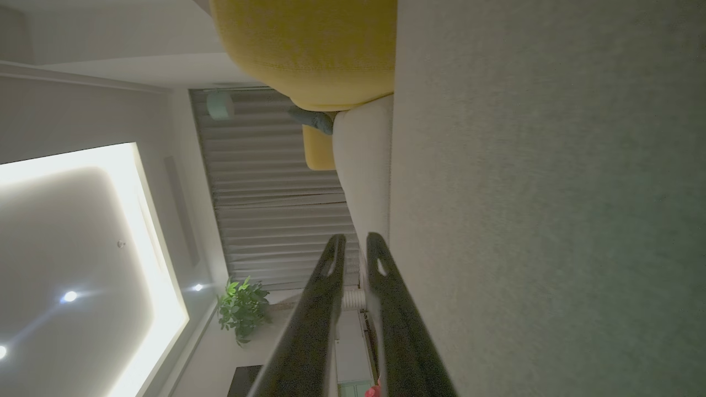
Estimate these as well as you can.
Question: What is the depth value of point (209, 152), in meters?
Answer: Approximately 3.68m.

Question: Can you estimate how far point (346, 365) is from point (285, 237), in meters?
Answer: Approximately 2.15m.

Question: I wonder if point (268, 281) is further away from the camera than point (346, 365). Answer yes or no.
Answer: Yes

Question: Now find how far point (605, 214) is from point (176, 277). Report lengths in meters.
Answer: Straight line: 4.05m.

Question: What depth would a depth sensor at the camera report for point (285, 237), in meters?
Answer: Roughly 4.20m from the viewpoint.

